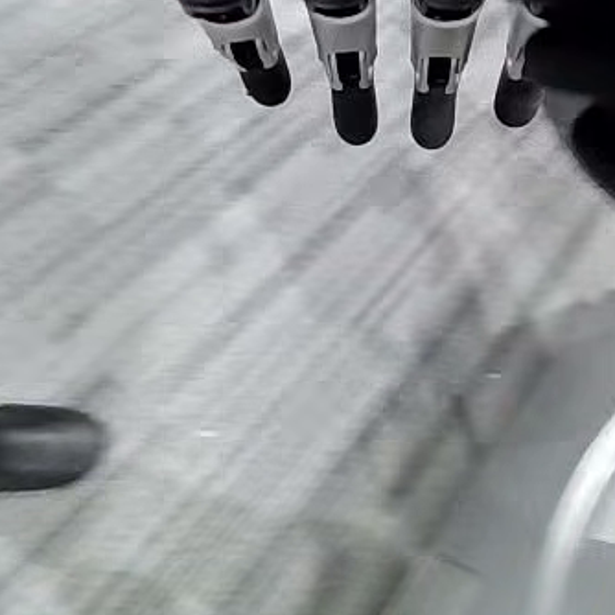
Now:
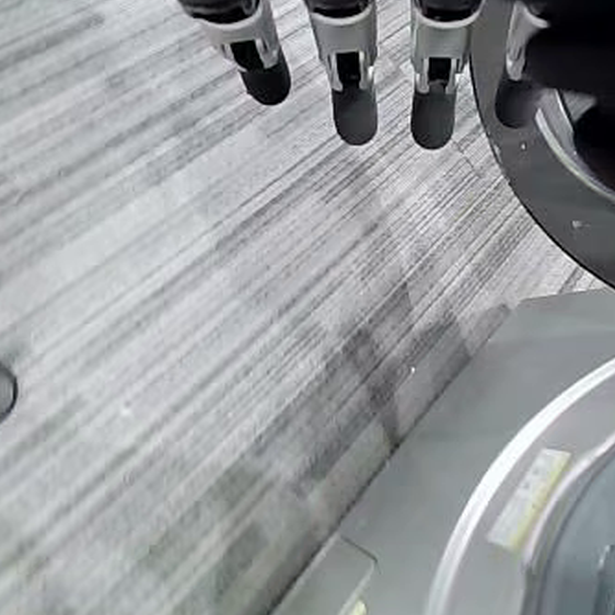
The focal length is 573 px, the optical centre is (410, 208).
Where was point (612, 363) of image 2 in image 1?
out of view
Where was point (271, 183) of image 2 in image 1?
[332, 199]
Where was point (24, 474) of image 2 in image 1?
[120, 497]
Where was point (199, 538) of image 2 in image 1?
[289, 564]
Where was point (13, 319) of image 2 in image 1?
[102, 347]
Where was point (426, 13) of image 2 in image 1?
on the gripper
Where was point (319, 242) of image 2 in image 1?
[384, 253]
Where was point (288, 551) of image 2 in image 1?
[383, 572]
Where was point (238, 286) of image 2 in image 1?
[309, 301]
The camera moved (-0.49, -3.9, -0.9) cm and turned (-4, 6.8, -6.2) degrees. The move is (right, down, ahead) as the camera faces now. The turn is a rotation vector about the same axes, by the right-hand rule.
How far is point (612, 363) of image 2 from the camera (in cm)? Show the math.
Same point in image 1: out of view, so can't triangulate
Estimated depth ≈ 51.7 cm
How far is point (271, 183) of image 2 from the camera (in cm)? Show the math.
Same point in image 1: (332, 199)
Lens distortion: small
Without the rotation = (332, 199) rotated by (4, -6.8, 6.2) degrees = (265, 146)
Parallax in y = 146 − 183 = -37 px
Pixels from centre = 146 − 208 = -62 px
Depth = (focal length × move down − pixels from centre × move ahead) ÷ parallax = (573 × (-3.9) − (-62) × (-0.9)) ÷ (-37) = (-2234.7 − 55.8) ÷ (-37) = -2290.5 ÷ (-37) = 61.9 cm
